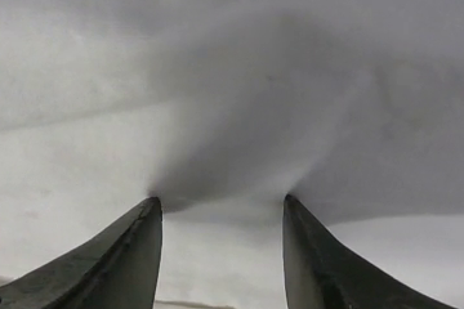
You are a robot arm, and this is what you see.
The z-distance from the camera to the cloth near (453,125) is 5 in.
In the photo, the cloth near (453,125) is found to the right of the gripper.
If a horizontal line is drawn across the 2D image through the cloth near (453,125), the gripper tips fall below it.
